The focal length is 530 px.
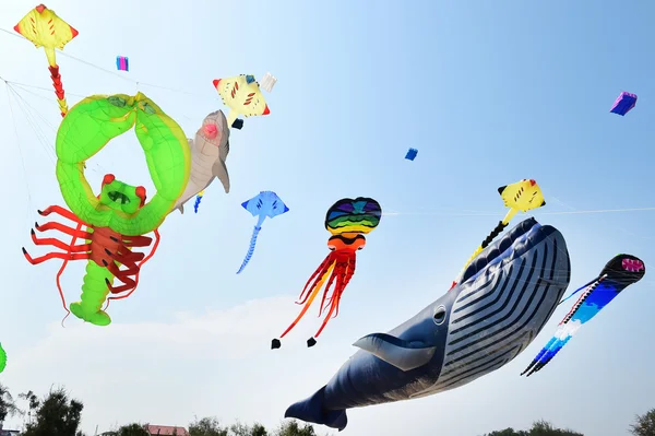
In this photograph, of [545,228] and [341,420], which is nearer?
[545,228]

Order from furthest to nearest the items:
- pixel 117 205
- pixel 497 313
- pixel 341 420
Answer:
pixel 341 420
pixel 117 205
pixel 497 313

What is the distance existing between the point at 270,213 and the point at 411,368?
130 inches

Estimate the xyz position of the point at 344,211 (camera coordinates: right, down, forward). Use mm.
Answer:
(244, -94, 7688)

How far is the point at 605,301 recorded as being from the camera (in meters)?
6.32

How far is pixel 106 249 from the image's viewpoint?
752cm

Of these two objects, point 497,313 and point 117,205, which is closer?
point 497,313

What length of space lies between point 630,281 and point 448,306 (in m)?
2.11

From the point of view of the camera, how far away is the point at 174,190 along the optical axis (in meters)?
7.20

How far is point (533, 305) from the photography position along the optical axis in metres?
6.22

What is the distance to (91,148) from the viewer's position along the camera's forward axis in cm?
714

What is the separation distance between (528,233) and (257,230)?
4182 millimetres

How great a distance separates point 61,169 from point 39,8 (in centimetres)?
209

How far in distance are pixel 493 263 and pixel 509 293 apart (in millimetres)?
484

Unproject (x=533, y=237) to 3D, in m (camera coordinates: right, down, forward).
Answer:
(2.44, 0.23, 6.32)

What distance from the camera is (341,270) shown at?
8289mm

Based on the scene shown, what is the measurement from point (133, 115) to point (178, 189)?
3.87 feet

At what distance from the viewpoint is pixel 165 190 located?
7.21 m

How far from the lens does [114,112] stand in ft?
23.1

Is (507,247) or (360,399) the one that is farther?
(360,399)

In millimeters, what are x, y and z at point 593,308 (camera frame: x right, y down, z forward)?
(3157, 1076, 6344)

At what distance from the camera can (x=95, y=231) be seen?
751 centimetres

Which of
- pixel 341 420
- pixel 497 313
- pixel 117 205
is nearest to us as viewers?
pixel 497 313
